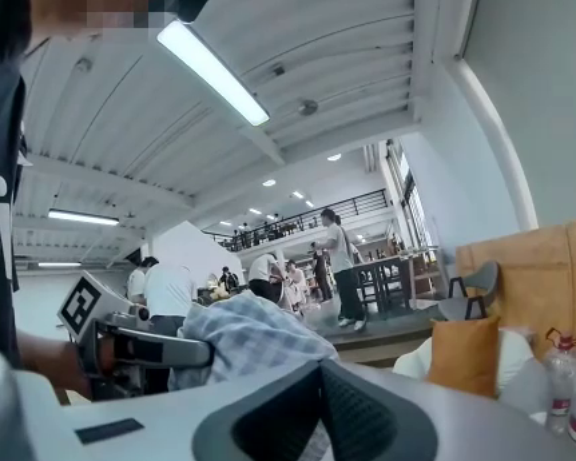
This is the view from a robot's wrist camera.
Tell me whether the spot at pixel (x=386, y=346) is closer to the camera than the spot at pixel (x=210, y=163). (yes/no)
yes
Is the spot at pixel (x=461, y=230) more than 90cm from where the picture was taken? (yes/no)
yes
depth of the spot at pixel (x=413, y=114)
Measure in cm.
roughly 218cm
